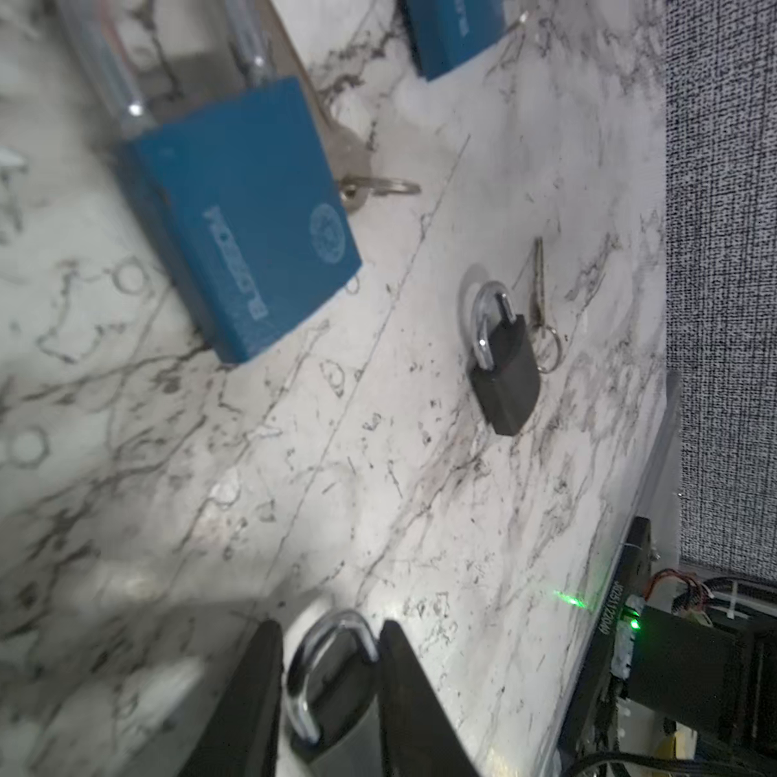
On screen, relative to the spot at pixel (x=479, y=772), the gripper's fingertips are higher.
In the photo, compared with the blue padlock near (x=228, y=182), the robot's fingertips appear lower.
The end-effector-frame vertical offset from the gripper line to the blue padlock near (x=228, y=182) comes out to 8.5 cm up.
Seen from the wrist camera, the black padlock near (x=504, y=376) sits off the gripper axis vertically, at 2.8 cm up.
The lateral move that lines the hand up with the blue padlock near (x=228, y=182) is 1.4 cm left.
